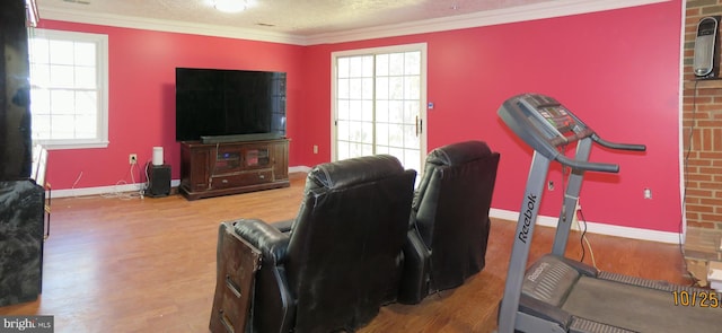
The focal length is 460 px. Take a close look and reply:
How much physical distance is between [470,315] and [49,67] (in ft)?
18.4

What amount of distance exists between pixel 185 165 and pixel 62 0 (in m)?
2.30

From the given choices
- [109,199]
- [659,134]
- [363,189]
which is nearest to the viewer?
[363,189]

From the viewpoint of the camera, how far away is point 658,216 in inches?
169

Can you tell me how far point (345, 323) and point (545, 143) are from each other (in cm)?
135

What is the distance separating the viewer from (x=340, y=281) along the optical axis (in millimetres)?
2320

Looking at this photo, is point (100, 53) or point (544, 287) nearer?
point (544, 287)

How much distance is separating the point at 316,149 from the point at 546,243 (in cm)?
441

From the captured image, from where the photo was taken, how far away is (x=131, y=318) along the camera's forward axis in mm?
2729

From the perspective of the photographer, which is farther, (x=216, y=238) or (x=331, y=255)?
(x=216, y=238)

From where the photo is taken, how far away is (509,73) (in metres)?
5.12

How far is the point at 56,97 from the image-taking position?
18.5 ft

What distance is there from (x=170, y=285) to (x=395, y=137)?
156 inches

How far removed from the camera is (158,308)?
286 cm

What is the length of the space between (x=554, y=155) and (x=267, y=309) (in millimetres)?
1517

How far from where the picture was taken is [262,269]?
7.35 ft

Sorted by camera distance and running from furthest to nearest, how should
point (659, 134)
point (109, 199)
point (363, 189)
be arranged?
point (109, 199), point (659, 134), point (363, 189)

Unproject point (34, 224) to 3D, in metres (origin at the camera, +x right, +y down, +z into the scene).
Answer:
(-2.07, 0.36, 2.92)

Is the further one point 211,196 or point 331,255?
point 211,196

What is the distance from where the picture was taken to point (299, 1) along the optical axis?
15.8 feet

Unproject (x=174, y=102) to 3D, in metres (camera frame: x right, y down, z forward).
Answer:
(-2.62, -0.90, 6.45)

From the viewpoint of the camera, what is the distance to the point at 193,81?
6.08 metres

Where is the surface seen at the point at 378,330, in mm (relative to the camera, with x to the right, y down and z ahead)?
(101, 944, 2656)
